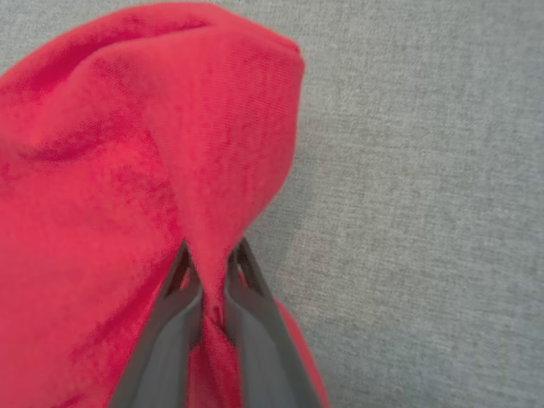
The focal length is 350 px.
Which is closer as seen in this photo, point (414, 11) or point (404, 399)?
point (404, 399)

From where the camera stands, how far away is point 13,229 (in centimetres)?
10.8

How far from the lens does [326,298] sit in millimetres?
131

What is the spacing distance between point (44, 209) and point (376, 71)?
0.444 feet

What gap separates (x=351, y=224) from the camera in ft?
0.447

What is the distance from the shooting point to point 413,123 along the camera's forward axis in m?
0.145

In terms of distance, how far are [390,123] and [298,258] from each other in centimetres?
6.2

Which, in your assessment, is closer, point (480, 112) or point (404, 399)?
point (404, 399)

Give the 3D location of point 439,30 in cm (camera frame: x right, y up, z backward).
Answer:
(6.5, 6.8, -15.5)

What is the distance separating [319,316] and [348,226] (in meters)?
0.034

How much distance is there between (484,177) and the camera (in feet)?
0.455

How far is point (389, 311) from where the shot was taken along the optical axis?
0.423ft

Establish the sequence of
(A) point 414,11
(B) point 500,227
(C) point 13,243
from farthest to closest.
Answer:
1. (A) point 414,11
2. (B) point 500,227
3. (C) point 13,243

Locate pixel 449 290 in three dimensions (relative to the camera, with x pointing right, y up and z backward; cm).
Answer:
(5.8, -2.9, -13.0)

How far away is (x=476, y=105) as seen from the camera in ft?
0.478

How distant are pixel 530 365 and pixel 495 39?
11.7 cm

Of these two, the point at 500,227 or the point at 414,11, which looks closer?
the point at 500,227

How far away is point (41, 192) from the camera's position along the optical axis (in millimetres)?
108

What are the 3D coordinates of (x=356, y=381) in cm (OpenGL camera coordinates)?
(2.8, -6.0, -12.5)

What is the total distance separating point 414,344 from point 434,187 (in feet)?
0.179

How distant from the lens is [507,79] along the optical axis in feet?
0.485

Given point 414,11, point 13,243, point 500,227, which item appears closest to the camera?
point 13,243

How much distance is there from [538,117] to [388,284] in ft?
0.265
